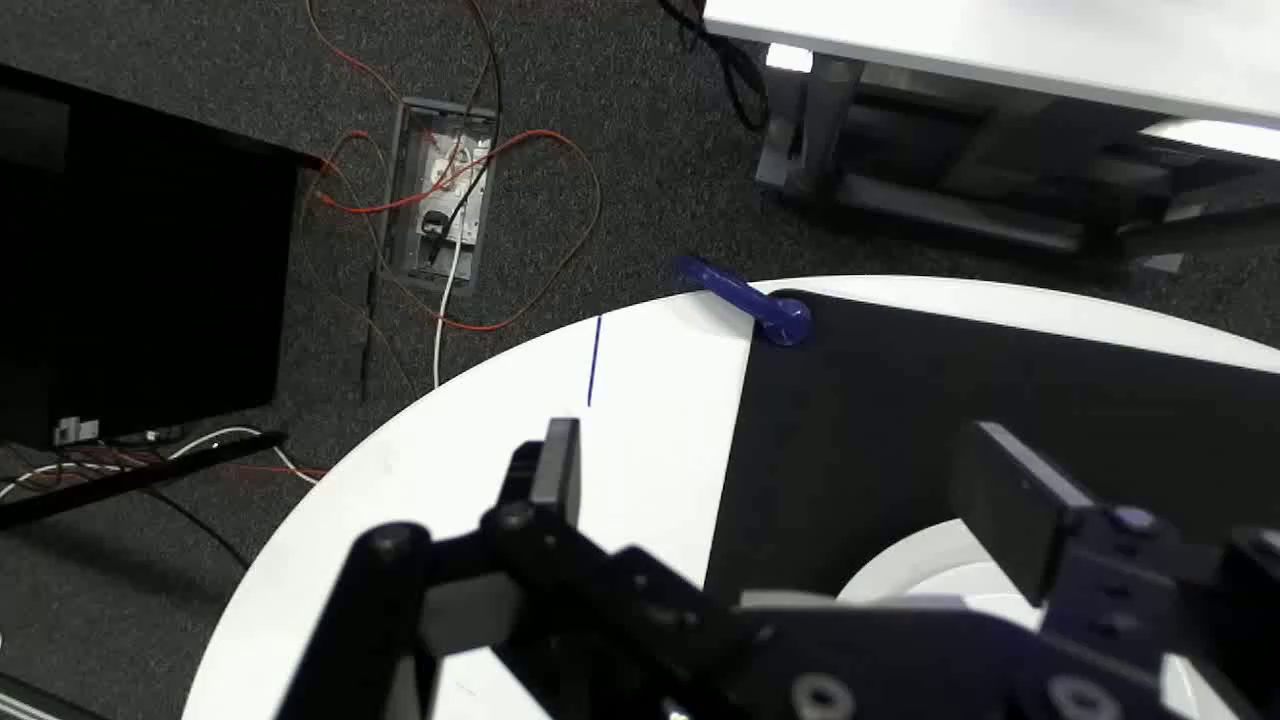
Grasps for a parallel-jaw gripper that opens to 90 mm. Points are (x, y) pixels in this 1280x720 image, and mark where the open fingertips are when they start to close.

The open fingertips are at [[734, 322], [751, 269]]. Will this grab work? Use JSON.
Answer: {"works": true}

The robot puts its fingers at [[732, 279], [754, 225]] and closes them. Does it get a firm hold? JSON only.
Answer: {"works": false, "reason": "finger_hits_object"}

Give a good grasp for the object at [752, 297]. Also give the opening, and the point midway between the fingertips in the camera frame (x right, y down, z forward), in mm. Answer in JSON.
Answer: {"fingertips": [[734, 323], [756, 269]], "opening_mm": 38, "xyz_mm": [67, -44, 484]}

